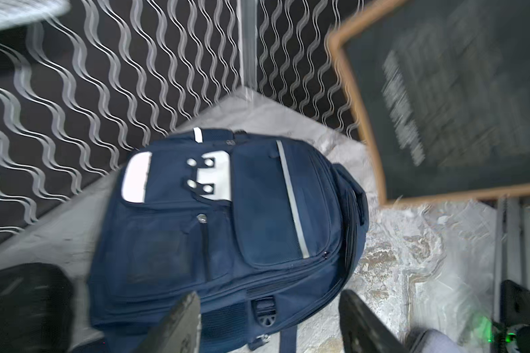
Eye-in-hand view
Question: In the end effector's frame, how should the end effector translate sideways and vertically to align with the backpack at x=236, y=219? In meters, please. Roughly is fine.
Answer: 0.06 m to the left, 0.13 m down.

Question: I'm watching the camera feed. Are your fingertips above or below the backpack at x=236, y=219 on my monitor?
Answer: Below.

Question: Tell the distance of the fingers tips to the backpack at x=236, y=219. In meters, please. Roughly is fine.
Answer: ~0.28 m.

